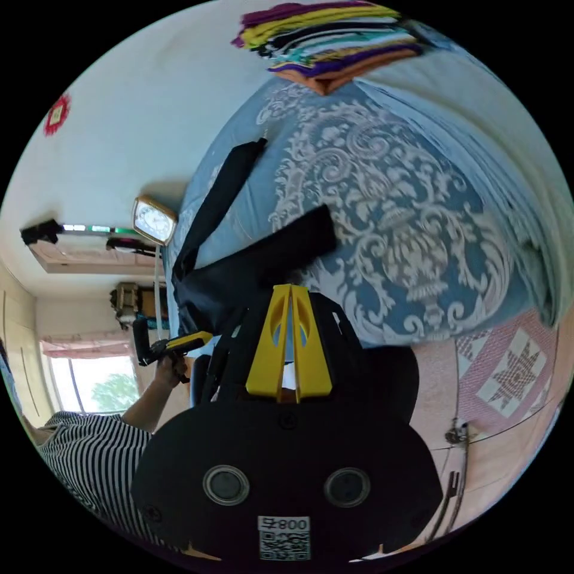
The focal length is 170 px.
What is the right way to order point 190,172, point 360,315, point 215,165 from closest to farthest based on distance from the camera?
point 360,315 < point 215,165 < point 190,172

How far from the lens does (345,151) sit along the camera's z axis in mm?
179

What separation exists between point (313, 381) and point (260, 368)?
23 mm

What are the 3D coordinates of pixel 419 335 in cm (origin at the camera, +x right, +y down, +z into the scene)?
(12.7, 4.1, 13.4)

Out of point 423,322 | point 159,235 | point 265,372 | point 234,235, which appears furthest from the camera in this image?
point 159,235

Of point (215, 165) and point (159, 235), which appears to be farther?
point (159, 235)

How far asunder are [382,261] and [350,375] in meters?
0.134

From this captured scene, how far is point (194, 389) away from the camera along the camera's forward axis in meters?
0.440

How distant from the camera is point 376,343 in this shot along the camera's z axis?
0.528 ft

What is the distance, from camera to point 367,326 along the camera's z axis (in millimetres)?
164

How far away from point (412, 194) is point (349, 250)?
0.097 metres

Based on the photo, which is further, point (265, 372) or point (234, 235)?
point (234, 235)

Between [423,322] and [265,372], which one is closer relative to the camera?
[265,372]

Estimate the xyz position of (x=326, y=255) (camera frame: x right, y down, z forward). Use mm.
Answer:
(45, -47, 202)

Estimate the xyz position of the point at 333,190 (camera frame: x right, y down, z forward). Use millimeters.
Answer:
(59, -137, 196)

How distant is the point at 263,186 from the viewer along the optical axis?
0.977ft

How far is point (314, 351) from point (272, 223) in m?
0.252

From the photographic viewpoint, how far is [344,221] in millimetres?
187

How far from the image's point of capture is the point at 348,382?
0.199ft

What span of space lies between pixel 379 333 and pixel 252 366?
0.141 metres

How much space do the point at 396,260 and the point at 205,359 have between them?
0.566 meters

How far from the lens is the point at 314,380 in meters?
0.063

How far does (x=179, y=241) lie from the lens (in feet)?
2.484
